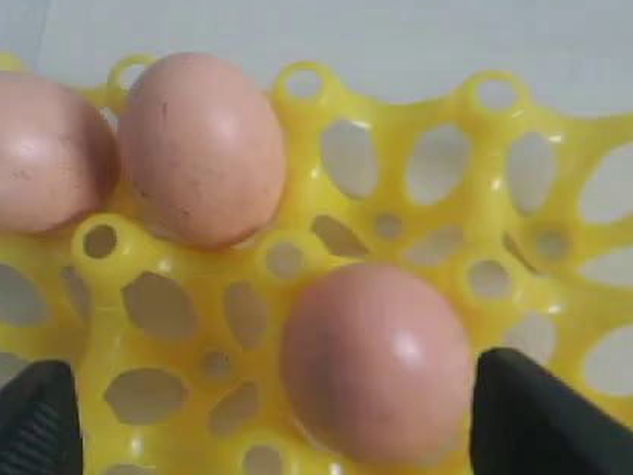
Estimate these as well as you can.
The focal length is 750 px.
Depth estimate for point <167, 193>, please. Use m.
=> Roughly 0.177 metres from the viewpoint.
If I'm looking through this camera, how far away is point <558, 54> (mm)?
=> 243 millimetres or so.
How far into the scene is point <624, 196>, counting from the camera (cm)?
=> I'd estimate 23.0 centimetres.
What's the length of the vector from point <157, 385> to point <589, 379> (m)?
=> About 0.121 metres apart.
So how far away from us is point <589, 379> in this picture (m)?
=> Estimated at 0.219 metres.
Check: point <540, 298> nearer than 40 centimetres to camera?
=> Yes
